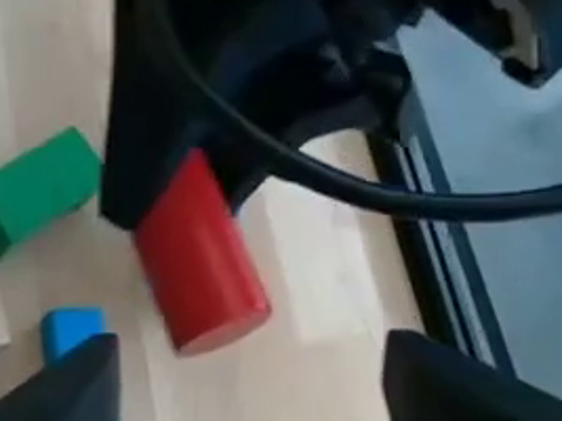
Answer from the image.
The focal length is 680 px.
Query: Find the distance between pixel (346,350) and the camera. Answer in millimeters. Just the number.
Result: 390
Query: Not the pixel distance, the real one: how far is pixel (306,377) from pixel (346,350), in millimeters? Just the number.
Result: 36
Query: Pixel (255,74) and pixel (173,11): distance, in millimeters? Just the number.
Result: 35
Query: Which has the larger depth value, pixel (480,148) or pixel (255,74)?
Result: pixel (480,148)
Query: How far from the camera would you say pixel (43,259) is, in millimeters? Just the number.
Result: 302
Query: How far from the camera would you say pixel (192,219) is, in millimeters? Just the number.
Result: 188
Query: Find the depth of pixel (173,11). Answer in millimeters. Just the number.
Result: 182
Query: Camera distance of pixel (306,377), in millimeters? Just the number.
Result: 365
